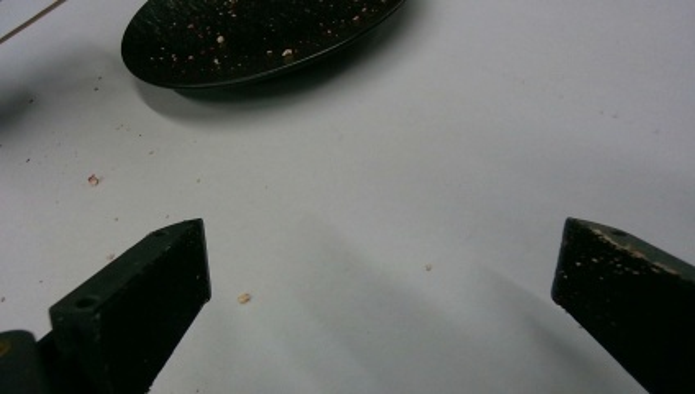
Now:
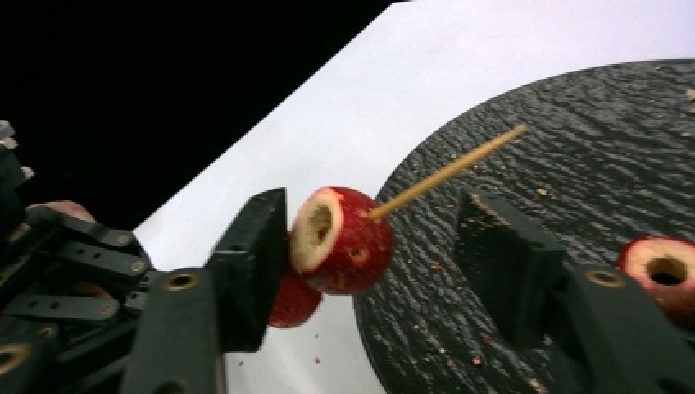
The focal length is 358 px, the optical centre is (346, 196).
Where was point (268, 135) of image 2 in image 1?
out of view
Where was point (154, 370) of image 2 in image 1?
on the gripper
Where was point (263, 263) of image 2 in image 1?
on the gripper
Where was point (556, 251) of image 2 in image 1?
on the gripper
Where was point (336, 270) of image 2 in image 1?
moved
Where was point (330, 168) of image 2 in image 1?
out of view
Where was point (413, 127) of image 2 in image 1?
out of view
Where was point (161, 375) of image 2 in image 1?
on the gripper
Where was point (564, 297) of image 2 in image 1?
on the gripper
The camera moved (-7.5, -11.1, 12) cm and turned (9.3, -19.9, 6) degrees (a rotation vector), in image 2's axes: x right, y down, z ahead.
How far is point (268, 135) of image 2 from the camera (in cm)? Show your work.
Same point in image 1: out of view, so can't triangulate
Depth ≈ 44.6 cm
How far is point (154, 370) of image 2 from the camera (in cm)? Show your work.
Same point in image 1: it moves with the camera, so can't triangulate
Depth ≈ 4.5 cm
